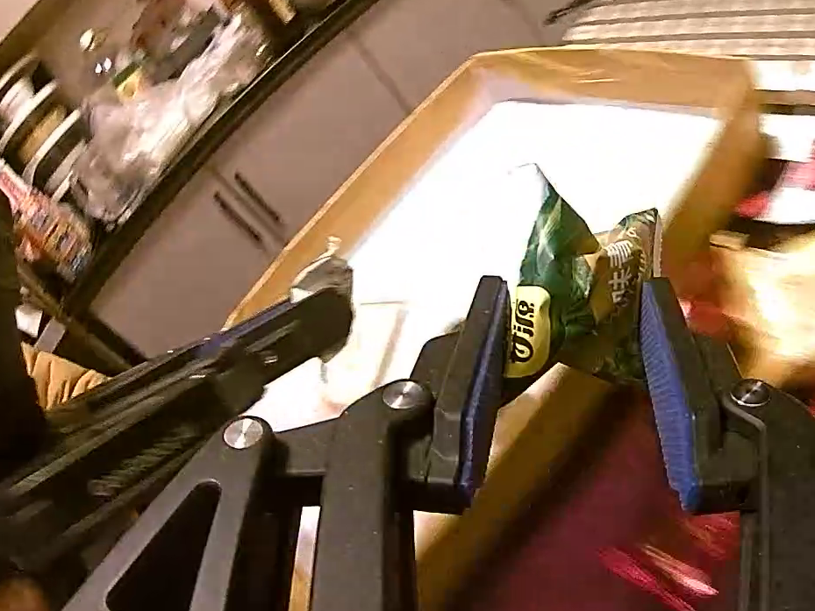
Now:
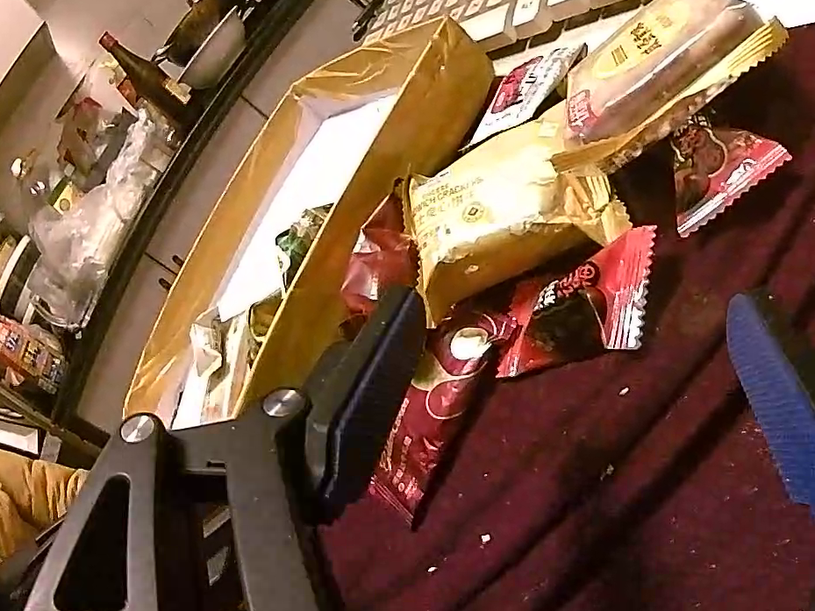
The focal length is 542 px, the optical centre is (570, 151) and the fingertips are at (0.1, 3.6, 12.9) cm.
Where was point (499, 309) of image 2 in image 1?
out of view
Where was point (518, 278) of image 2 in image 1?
out of view
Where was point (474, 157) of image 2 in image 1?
out of view
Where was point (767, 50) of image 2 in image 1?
out of view
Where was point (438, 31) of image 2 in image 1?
[740, 74]
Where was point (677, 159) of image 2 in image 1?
out of view
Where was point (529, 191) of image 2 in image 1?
out of view
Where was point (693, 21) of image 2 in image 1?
out of view
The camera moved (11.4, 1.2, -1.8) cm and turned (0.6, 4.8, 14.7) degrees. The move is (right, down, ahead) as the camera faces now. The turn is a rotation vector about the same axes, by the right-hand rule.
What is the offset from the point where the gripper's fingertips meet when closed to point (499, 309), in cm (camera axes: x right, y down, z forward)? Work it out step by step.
Match in image 1: out of view, so can't triangulate
Depth ≈ 18.1 cm
Right of the camera ≈ -2.5 cm
Down from the camera ≈ 5.5 cm
From the fingertips = (right, down, depth) - fingertips = (-2.5, 5.5, 18.1) - (0.1, 3.6, 12.9) = (-2.6, 1.9, 5.2) cm
Is that point where the fingertips would close? no
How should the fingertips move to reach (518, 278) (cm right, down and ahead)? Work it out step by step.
Match in image 1: out of view, so can't triangulate
Depth ≈ 18.8 cm
Right of the camera = (x - centre x) · depth / focal length = (518 - 570) · 18.8 / 542 = -1.8 cm
Down from the camera = (y - centre y) · depth / focal length = (278 - 151) · 18.8 / 542 = 4.4 cm
From the fingertips = (right, down, depth) - fingertips = (-1.8, 4.4, 18.8) - (0.1, 3.6, 12.9) = (-1.9, 0.8, 5.9) cm
Is that point where the fingertips would close? no
